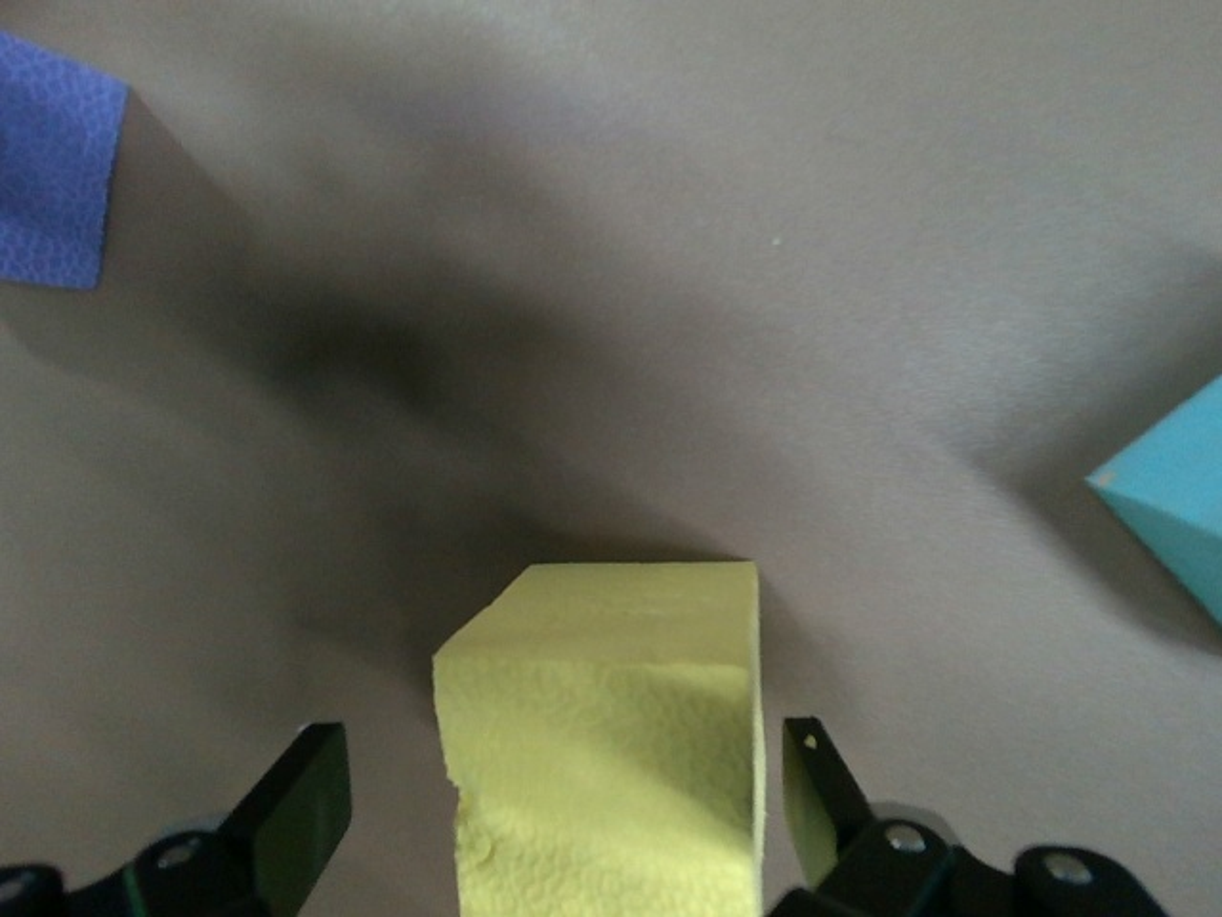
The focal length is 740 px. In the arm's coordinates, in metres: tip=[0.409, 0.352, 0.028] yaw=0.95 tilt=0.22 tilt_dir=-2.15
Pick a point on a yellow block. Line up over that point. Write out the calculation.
Yellow block: pixel (608, 738)
Where the gripper would land: (566, 730)
Error right in the picture ≈ 0.018 m
Error up in the picture ≈ 0.018 m
Picture right, in the arm's axes = (cos(yaw), sin(yaw)) = (cos(0.95), sin(0.95)) = (0.582, 0.813)
Picture up, in the arm's axes = (-sin(yaw), cos(yaw)) = (-0.813, 0.582)
Move = error right × picture right + error up × picture up = 0.018 × (0.582, 0.813) + 0.018 × (-0.813, 0.582) = (-0.004, 0.025) m
Target = tip + move = (0.409, 0.352) + (-0.004, 0.025) = (0.405, 0.377) m
Length of the move = √((-0.004)² + 0.025²) = 0.025 m
Lined up to begin with (within 0.02 m)? 0.025 ≥ 0.02, so no
